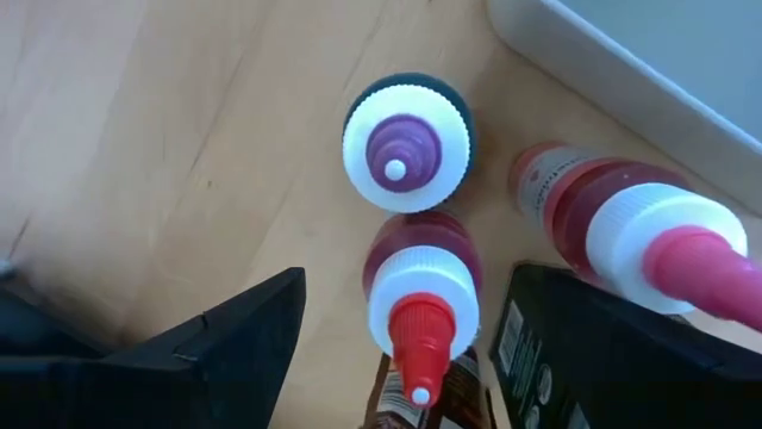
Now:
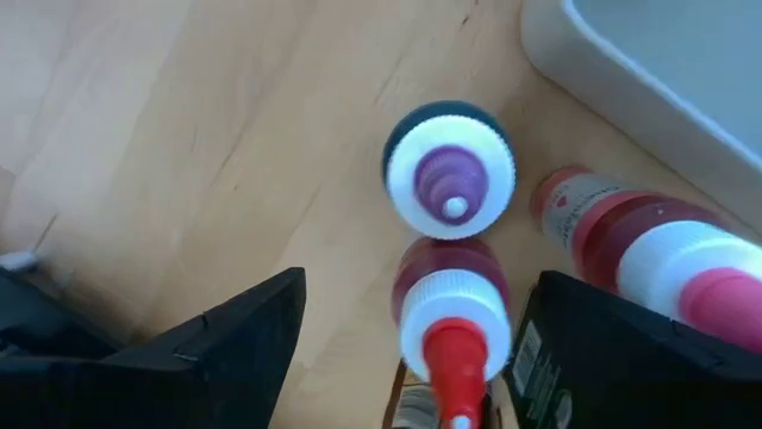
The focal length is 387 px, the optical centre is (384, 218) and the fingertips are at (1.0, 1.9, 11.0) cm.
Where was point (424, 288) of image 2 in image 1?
[389, 265]
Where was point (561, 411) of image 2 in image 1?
[543, 385]
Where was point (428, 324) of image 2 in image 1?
[393, 301]
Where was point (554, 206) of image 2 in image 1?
[527, 181]
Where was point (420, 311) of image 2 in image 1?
[385, 288]
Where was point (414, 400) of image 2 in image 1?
[397, 385]
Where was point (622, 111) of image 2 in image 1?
[591, 81]
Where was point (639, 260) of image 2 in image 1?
[605, 224]
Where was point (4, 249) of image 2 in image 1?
out of view
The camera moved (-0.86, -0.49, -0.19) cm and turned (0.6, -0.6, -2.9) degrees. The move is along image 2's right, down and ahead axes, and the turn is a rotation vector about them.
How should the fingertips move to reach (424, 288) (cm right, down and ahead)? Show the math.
Same point in image 1: (389, 265)
Lens distortion: small
With the camera's turn undone = (389, 265) rotated by (-0.6, 0.6, 2.9) degrees = (391, 269)
Shift in x = 391 - 424 = -33 px
Pixels from centre = 391 - 384 = 7 px
Depth = (focal length * move right - pixels from centre * move ahead) / shift = (387 * (-0.86) - 7 * (-0.19)) / (-33) = (-332.82 - (-1.33)) / (-33) = -331.49 / (-33) = 10.0 cm
Right of the camera = (x - centre x) * depth / focal length = (424 - 384) * 10.0 / 387 = 1.0 cm
Down from the camera = (y - centre y) * depth / focal length = (288 - 218) * 10.0 / 387 = 1.8 cm
From the fingertips = (right, down, depth) - fingertips = (1.0, 1.8, 10.0) - (1.0, 1.9, 11.0) = (0.0, -0.1, -1.0) cm
Between the fingers? yes
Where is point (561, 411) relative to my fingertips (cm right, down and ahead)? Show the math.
Same point in image 1: (543, 385)
Lens distortion: small
With the camera's turn undone = (543, 385) rotated by (-0.6, 0.6, 2.9) degrees = (540, 399)
Shift in x = 540 - 561 = -21 px
Pixels from centre = 540 - 384 = 156 px
Depth = (focal length * move right - pixels from centre * move ahead) / shift = (387 * (-0.86) - 156 * (-0.19)) / (-21) = (-332.82 - (-29.64)) / (-21) = -303.18 / (-21) = 14.4 cm
Right of the camera: about 6.7 cm
Down from the camera: about 7.3 cm
From the fingertips = (right, down, depth) - fingertips = (6.7, 7.3, 14.4) - (1.0, 1.9, 11.0) = (5.7, 5.4, 3.4) cm
Between the fingers? no
